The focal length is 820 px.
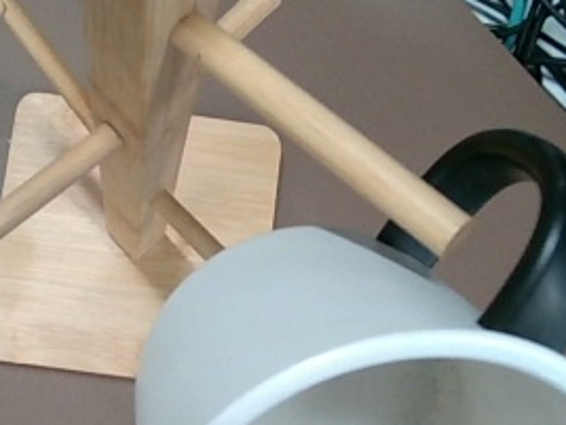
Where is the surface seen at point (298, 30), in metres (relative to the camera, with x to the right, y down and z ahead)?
(0.008, -0.114, 0.528)

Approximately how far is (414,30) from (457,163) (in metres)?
0.376

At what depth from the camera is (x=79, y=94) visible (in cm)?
33.9

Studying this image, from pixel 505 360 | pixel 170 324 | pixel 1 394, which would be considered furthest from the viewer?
pixel 1 394

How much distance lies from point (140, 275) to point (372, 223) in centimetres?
14.6

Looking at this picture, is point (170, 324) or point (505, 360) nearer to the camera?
point (505, 360)

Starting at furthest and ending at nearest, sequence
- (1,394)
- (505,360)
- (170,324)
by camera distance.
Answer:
(1,394)
(170,324)
(505,360)

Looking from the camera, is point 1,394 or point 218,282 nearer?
point 218,282

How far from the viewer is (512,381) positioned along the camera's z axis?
181 millimetres

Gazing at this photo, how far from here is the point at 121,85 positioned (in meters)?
0.222

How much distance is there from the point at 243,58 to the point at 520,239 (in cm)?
38.0

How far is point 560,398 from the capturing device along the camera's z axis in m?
0.157

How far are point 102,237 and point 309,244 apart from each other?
30.4 cm

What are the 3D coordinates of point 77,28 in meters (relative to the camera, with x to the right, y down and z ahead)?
(-0.128, -0.114, 0.504)

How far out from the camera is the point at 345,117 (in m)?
0.521

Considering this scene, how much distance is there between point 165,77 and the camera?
21.4 cm

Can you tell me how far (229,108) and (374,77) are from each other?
9.5cm

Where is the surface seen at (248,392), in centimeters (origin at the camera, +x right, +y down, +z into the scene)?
(-0.6, 2.9, 13.0)

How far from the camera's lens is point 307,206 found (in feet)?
1.659

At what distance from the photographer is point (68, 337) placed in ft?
1.486

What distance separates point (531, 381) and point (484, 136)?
0.051 metres

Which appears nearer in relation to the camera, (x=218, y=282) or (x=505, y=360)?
(x=505, y=360)

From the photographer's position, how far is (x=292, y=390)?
0.131m
